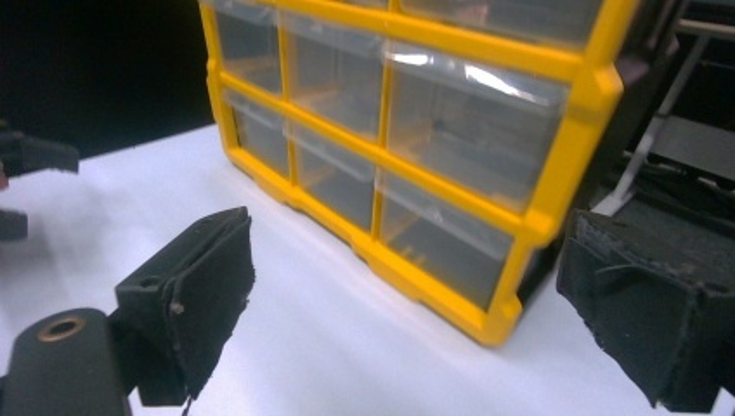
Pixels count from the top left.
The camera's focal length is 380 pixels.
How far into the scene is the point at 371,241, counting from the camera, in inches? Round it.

Looks like 14 inches.

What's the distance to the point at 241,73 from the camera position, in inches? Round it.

Depth: 16 inches.

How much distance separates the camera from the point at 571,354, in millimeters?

288 millimeters.

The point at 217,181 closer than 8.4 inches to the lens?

No

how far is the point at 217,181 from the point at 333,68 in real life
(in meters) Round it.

About 0.24 meters.

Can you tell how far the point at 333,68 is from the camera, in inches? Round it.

The point at 333,68 sits about 12 inches away.

